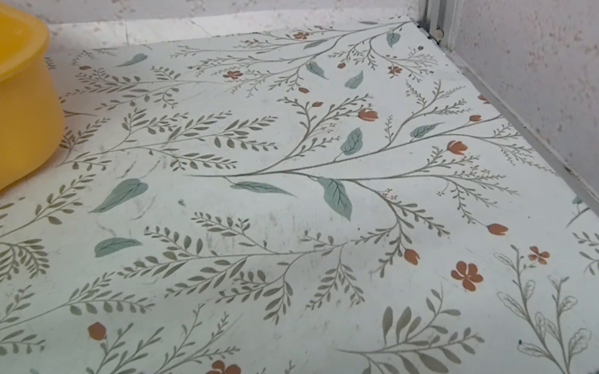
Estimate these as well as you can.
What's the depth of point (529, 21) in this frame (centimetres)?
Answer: Looks like 36 centimetres.
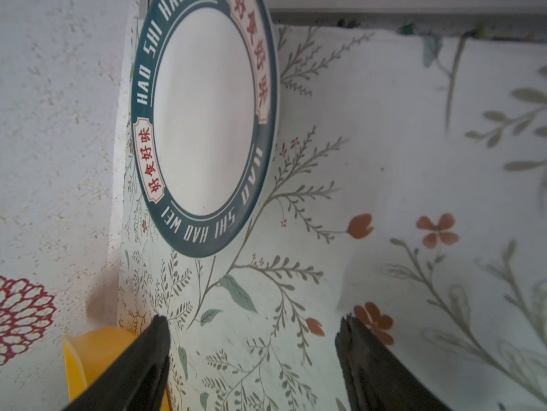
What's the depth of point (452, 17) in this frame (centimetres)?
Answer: Looks like 8 centimetres.
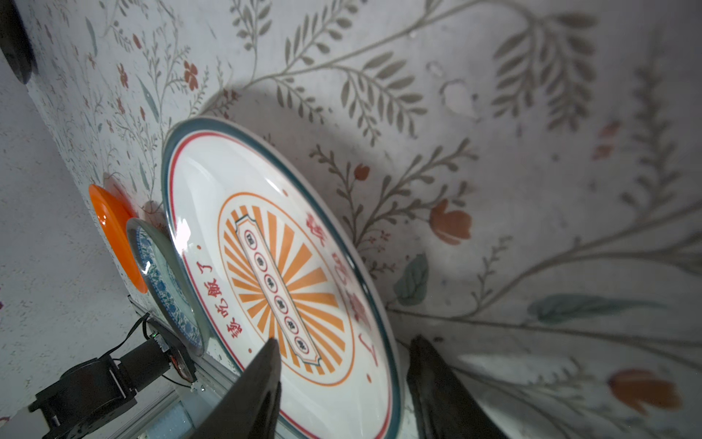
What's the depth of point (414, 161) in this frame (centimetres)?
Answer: Looks like 7 centimetres.
